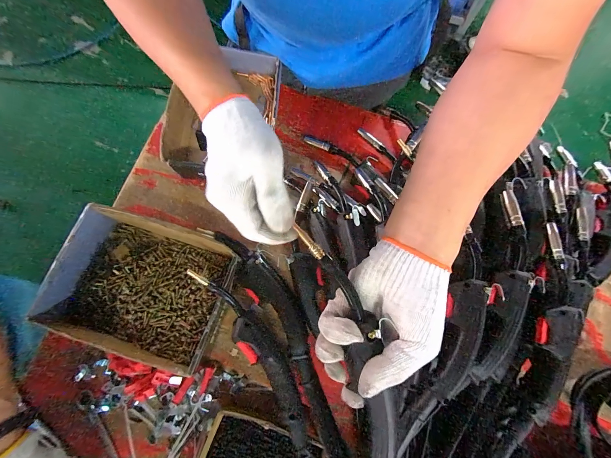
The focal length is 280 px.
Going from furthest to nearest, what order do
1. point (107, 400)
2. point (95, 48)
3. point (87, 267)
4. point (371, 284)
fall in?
point (95, 48)
point (87, 267)
point (107, 400)
point (371, 284)

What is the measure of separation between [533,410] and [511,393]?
27mm

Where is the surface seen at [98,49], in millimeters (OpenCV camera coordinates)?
(-1035, -897, 1406)

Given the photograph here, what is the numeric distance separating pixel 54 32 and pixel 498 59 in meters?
2.46

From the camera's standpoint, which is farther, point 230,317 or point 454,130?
point 230,317

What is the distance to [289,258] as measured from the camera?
1.499ft

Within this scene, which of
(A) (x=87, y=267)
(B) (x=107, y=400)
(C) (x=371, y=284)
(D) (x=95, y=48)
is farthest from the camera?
(D) (x=95, y=48)

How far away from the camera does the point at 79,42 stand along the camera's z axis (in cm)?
139.5

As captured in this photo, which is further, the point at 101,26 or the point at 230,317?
the point at 101,26

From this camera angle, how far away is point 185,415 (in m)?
0.42

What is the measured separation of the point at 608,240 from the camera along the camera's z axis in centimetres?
49.5

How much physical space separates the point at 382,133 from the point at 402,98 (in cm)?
8.3

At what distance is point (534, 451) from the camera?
0.41 metres

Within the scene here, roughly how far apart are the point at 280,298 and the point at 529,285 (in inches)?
13.94

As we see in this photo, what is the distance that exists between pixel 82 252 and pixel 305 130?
0.45 m

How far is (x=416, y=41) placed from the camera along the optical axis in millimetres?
453

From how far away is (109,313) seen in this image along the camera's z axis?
447 millimetres

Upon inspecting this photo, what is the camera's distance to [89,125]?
57.85 inches

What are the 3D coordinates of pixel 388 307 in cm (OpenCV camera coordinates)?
(7.4, 7.0, 24.8)

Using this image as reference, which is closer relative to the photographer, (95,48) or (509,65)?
(509,65)

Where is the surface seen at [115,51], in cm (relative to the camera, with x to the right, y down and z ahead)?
(-98.3, -91.6, 145.0)

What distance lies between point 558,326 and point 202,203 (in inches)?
23.12

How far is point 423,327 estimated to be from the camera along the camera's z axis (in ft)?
0.75
